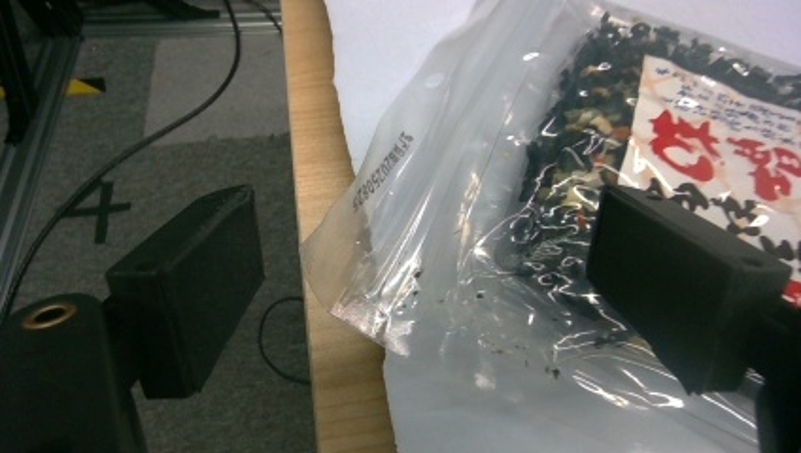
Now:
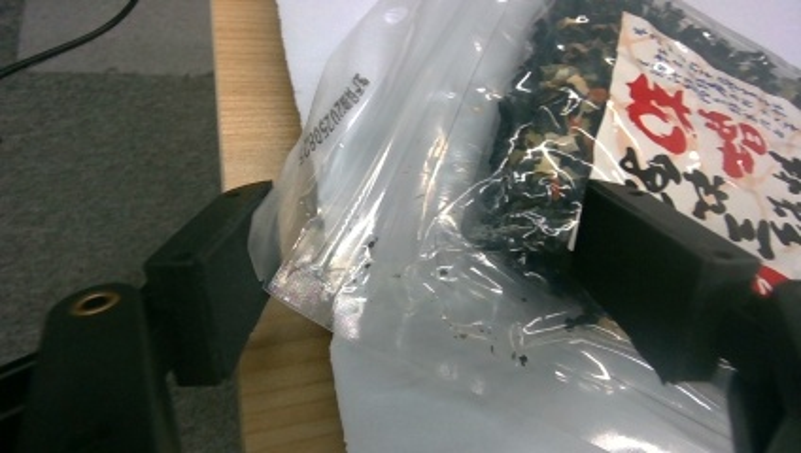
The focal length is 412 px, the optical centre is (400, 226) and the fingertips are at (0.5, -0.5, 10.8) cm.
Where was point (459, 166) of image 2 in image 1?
[491, 203]
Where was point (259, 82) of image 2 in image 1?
[326, 151]
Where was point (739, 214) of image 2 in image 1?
[776, 235]
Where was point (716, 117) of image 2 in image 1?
[747, 144]
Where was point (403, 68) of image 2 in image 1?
[441, 125]
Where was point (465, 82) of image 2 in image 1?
[496, 131]
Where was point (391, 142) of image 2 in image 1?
[433, 188]
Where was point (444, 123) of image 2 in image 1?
[478, 169]
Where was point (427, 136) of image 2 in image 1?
[463, 181]
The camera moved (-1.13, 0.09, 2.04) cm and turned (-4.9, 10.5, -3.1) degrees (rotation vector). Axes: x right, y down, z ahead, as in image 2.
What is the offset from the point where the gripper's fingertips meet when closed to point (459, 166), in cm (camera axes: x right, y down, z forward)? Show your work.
Same point in image 1: (491, 203)
Lens distortion: small
Corrected for the turn = (491, 203) rotated by (4.9, -10.5, 3.1) degrees = (416, 171)
Parallax in x = 416 - 459 = -43 px
Pixels from centre = 416 - 400 = 16 px
Depth = (focal length · move right - pixels from centre · move ahead) / parallax = (412 · (-1.13) - 16 · 2.04) / (-43) = (-465.56 - 32.64) / (-43) = -498.2 / (-43) = 11.6 cm
Right of the camera = (x - centre x) · depth / focal length = (459 - 400) · 11.6 / 412 = 1.7 cm
Down from the camera = (y - centre y) · depth / focal length = (166 - 226) · 11.6 / 412 = -1.7 cm
Offset = (right, down, depth) - fingertips = (1.7, -1.7, 11.6) - (0.5, -0.5, 10.8) = (1.2, -1.2, 0.8) cm
Is that point where the fingertips would close? maybe
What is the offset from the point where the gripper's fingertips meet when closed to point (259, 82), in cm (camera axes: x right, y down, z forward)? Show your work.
Same point in image 1: (326, 151)
Lens distortion: small
Corrected for the turn = (326, 151) rotated by (4.9, -10.5, 3.1) degrees = (248, 103)
Parallax in y = 103 - 82 = 21 px
Pixels from centre = 103 - 226 = -123 px
Depth = (focal length · move down - pixels from centre · move ahead) / parallax = (412 · 0.09 - (-123) · 2.04) / 21 = (37.08 - (-250.92)) / 21 = 288 / 21 = 13.7 cm
Right of the camera = (x - centre x) · depth / focal length = (259 - 400) · 13.7 / 412 = -4.7 cm
Down from the camera = (y - centre y) · depth / focal length = (82 - 226) · 13.7 / 412 = -4.8 cm
Offset = (right, down, depth) - fingertips = (-4.7, -4.8, 13.7) - (0.5, -0.5, 10.8) = (-5.2, -4.3, 2.9) cm
Is that point where the fingertips would close? no
